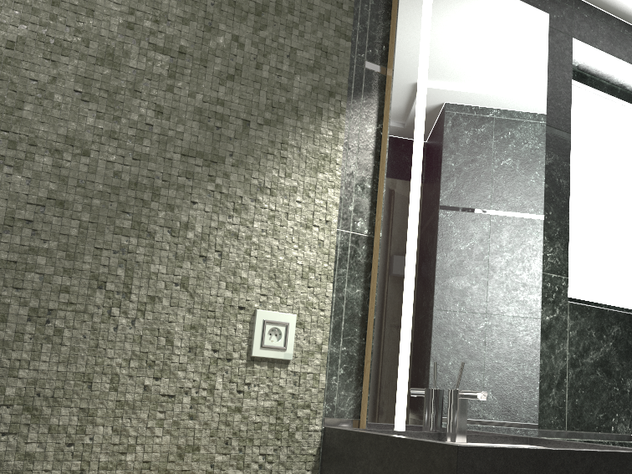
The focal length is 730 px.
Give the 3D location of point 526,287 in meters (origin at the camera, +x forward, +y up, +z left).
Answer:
(2.47, -0.17, -0.73)

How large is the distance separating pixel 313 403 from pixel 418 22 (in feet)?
4.21

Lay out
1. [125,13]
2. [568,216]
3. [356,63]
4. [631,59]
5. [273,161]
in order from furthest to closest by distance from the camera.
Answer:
[631,59] > [568,216] > [356,63] > [273,161] > [125,13]

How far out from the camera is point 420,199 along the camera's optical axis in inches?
91.2

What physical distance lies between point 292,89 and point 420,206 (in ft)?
1.76

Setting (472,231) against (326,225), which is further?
(472,231)

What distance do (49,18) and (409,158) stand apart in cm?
108

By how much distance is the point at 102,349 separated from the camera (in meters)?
1.85

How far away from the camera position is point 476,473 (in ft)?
5.13

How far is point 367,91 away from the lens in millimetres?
2339

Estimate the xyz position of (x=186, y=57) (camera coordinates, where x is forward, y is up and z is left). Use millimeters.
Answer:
(2070, 496, 354)

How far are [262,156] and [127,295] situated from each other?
0.55 m

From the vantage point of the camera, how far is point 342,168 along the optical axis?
7.39 feet

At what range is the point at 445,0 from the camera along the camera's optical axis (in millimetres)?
2490

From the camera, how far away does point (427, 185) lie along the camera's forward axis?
7.67 feet

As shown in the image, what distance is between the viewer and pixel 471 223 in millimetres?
2397

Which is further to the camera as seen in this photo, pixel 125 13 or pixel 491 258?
pixel 491 258

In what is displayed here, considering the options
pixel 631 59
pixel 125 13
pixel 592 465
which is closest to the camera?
pixel 592 465

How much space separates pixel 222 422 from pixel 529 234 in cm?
124

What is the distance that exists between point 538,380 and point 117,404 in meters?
1.38

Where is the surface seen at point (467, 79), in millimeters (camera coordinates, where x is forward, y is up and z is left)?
(2486, 543, -525)

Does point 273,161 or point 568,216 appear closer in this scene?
point 273,161

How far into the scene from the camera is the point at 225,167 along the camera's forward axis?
2.07 meters
